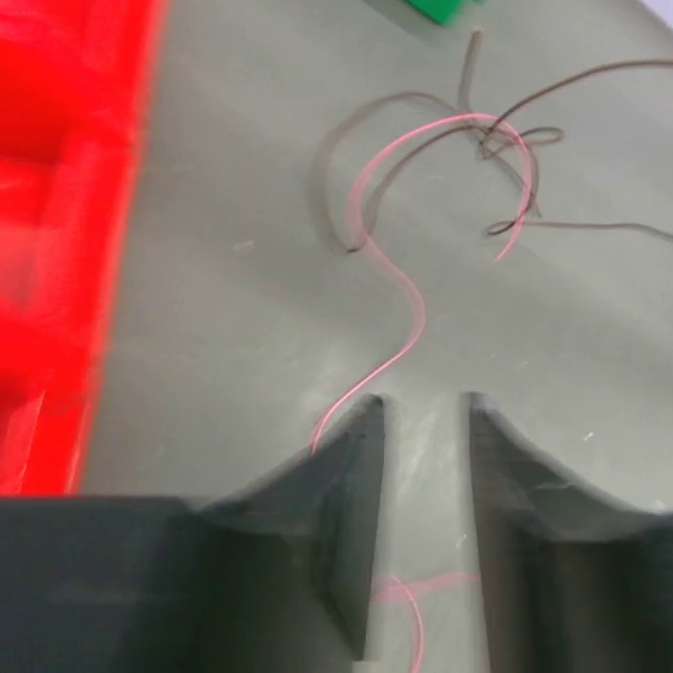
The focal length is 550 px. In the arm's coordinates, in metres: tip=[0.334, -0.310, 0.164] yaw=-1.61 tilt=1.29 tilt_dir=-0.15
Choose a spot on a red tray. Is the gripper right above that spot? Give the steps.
Red tray: at (59, 69)
Spot straight below the gripper: (319, 481)
Offset right in the image ≈ -0.134 m
Offset up in the image ≈ 0.147 m
Image right, in the arm's axes = (cos(yaw), sin(yaw)) = (cos(-1.61), sin(-1.61)) = (-0.039, -0.999)
Image up, in the arm's axes = (-sin(yaw), cos(yaw)) = (0.999, -0.039)
Move = offset right * image right + offset up * image up = -0.134 * (-0.039, -0.999) + 0.147 * (0.999, -0.039) = (0.152, 0.128) m
Target = tip + move = (0.334, -0.310) + (0.152, 0.128) = (0.486, -0.182) m
Distance to move = sqrt(0.152^2 + 0.128^2) = 0.199 m
Lined up (within 0.02 m)? 0.199 >= 0.02, so no
